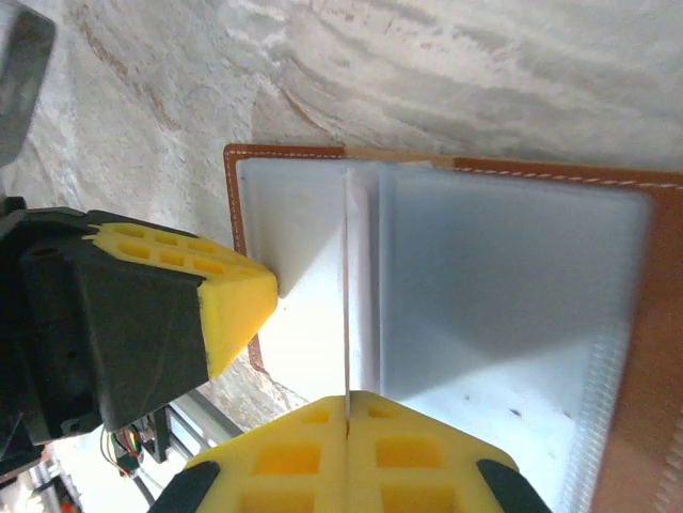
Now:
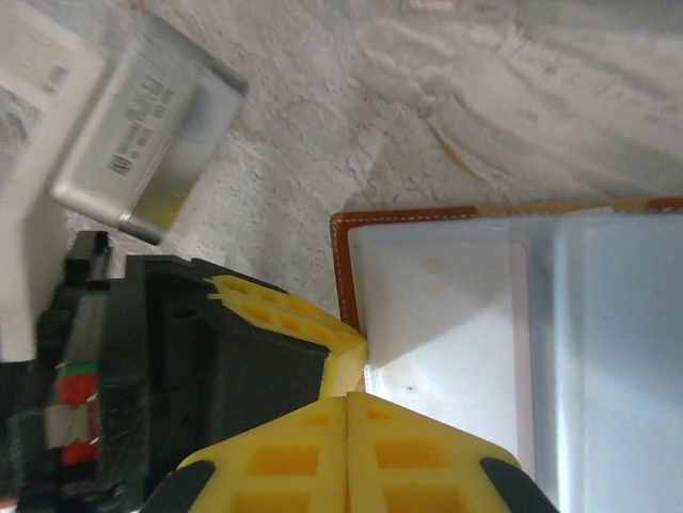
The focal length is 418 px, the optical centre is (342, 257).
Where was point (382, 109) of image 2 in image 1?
[247, 81]
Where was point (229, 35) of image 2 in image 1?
[142, 39]
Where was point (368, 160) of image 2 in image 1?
[247, 130]
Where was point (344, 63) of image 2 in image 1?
[216, 46]
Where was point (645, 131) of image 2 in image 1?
[424, 59]
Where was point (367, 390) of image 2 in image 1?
[276, 340]
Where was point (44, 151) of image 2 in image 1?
out of view
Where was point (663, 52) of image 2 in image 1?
out of view
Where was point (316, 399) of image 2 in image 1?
[198, 342]
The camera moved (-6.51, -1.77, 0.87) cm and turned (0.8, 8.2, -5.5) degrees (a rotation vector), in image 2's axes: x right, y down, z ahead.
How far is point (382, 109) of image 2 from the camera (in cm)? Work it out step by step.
Same point in image 1: (247, 81)
Lens distortion: small
With the camera's turn undone = (247, 81) rotated by (-0.8, -8.2, 5.5) degrees = (200, 69)
Parallax in x = 200 - 382 = -182 px
Pixels from centre = 200 - 342 = -142 px
Depth = (focal length * move right - pixels from centre * move ahead) / parallax = (418 * (-6.51) - (-142) * 0.87) / (-182) = (-2721.18 - (-123.54)) / (-182) = -2597.64 / (-182) = 14.3 cm
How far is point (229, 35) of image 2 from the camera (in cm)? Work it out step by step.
Same point in image 1: (142, 39)
Lens distortion: small
With the camera's turn undone = (142, 39) rotated by (-0.8, -8.2, 5.5) degrees = (89, 7)
Parallax in x = 89 - 229 = -140 px
Pixels from centre = 89 - 342 = -253 px
Depth = (focal length * move right - pixels from centre * move ahead) / parallax = (418 * (-6.51) - (-253) * 0.87) / (-140) = (-2721.18 - (-220.11)) / (-140) = -2501.07 / (-140) = 17.9 cm
